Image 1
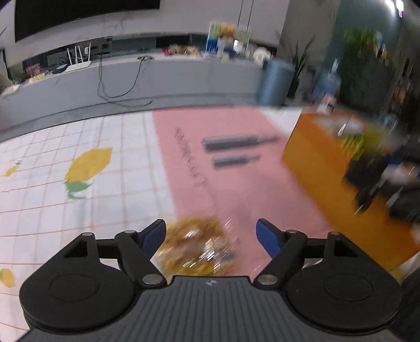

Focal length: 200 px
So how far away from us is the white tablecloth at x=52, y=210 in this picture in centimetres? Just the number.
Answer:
22.1
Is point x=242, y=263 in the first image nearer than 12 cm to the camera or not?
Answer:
No.
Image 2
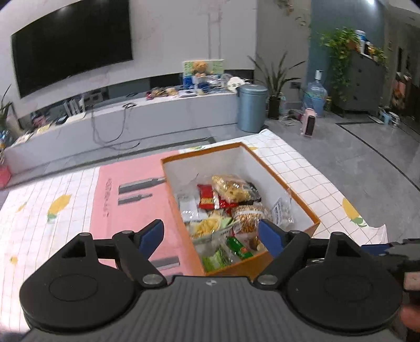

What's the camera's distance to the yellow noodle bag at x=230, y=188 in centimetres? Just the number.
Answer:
41.3
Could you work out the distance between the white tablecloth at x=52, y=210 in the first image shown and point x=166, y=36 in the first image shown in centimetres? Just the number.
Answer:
159.5
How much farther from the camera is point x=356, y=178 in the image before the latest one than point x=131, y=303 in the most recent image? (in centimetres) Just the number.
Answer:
10.3
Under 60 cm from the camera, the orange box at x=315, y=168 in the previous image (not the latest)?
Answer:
Yes.
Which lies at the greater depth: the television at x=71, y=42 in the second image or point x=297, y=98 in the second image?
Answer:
point x=297, y=98 in the second image
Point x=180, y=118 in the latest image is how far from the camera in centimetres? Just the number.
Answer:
161.3
